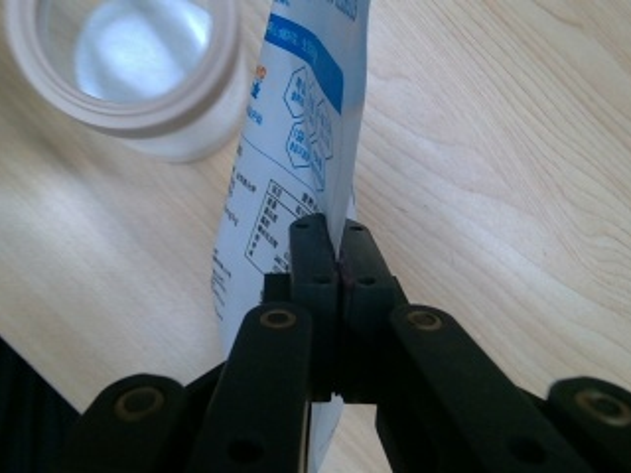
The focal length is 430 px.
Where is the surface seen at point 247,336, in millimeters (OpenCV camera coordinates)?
(-11, 16, 68)

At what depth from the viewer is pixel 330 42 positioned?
99 mm

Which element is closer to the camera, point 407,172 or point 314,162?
point 314,162

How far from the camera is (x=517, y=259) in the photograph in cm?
25.8

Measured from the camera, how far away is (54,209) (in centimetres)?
22.8

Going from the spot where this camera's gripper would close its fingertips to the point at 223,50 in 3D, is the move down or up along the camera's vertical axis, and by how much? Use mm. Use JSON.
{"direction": "up", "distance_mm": 71}

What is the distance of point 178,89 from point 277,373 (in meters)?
0.118

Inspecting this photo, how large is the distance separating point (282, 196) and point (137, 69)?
0.343ft

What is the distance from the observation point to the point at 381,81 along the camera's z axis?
0.803 feet

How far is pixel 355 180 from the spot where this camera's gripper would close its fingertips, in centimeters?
14.0

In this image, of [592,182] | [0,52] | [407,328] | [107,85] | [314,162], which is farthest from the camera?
[592,182]

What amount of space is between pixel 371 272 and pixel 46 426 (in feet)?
0.984

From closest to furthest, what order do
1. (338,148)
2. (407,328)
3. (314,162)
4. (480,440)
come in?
1. (480,440)
2. (407,328)
3. (338,148)
4. (314,162)

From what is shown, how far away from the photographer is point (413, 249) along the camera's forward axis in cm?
25.1

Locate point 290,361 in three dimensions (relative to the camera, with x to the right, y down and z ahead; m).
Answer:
(-0.004, 0.018, 0.062)

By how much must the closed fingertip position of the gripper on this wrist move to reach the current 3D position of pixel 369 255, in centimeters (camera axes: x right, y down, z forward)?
(1.0, -0.2, -1.9)

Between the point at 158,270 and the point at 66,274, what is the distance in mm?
51

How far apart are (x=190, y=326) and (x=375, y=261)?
0.575 ft

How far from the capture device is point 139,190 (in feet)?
0.763

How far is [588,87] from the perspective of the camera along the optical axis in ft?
0.847

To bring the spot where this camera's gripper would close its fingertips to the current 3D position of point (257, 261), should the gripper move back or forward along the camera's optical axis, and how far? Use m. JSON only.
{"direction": "forward", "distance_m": 0.038}

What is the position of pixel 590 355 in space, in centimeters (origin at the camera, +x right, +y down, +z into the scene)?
(16.4, 7.1, 26.5)

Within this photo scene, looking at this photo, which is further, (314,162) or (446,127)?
(446,127)

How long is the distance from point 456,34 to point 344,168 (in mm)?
194

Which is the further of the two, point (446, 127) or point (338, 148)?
point (446, 127)

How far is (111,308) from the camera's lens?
9.20 inches

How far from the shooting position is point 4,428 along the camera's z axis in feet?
0.877
